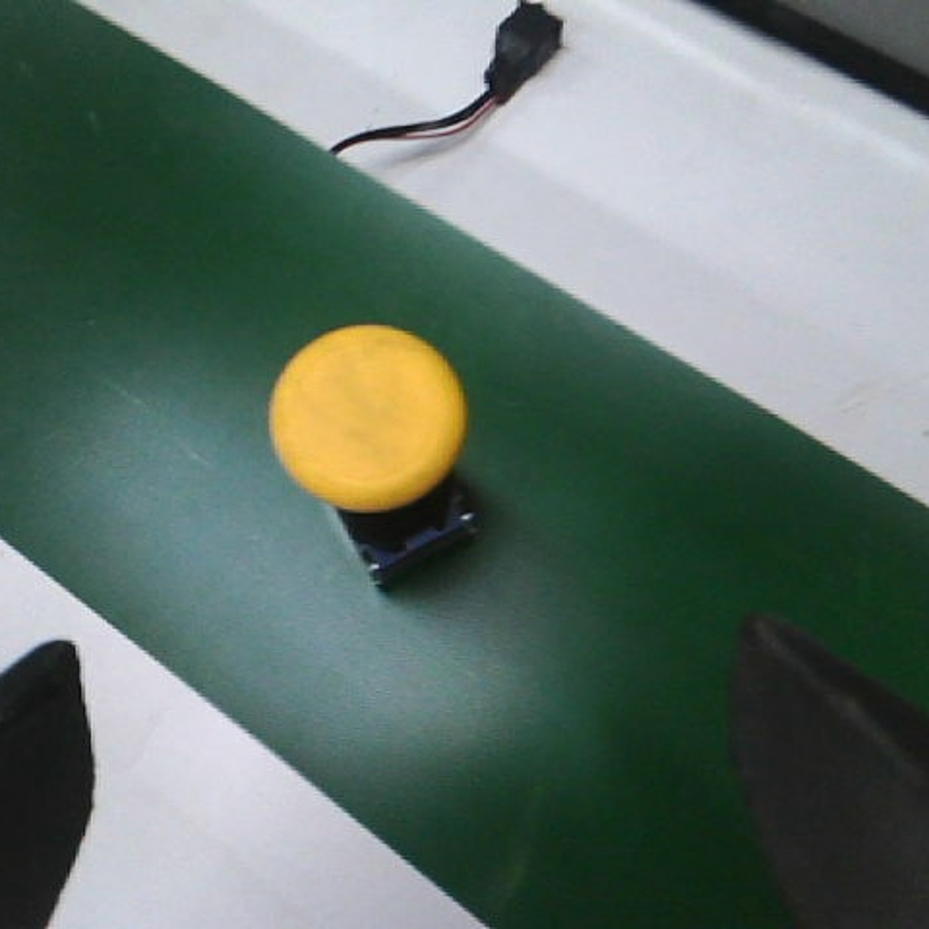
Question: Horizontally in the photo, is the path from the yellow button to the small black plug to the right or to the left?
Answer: Right

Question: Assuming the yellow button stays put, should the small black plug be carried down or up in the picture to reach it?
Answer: Down

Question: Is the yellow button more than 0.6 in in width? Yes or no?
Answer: Yes

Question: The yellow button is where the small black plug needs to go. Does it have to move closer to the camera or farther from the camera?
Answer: Closer

